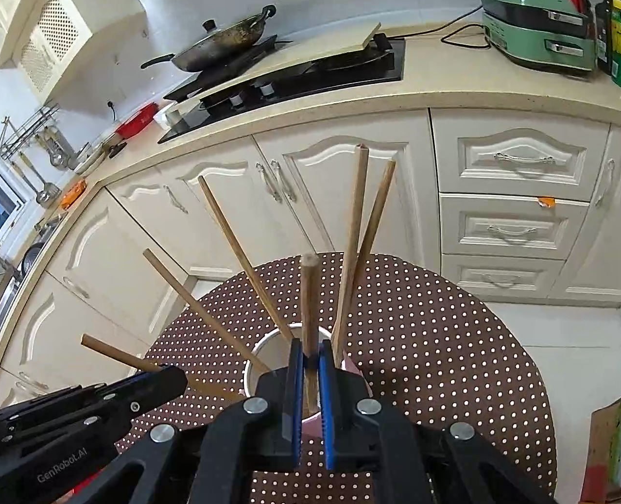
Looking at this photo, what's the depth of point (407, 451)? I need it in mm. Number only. 58
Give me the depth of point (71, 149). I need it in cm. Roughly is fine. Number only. 124
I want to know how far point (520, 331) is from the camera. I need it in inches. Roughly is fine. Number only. 32
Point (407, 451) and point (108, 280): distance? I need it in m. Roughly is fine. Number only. 1.32
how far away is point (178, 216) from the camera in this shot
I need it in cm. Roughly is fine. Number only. 105
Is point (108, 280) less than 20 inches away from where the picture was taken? Nope.
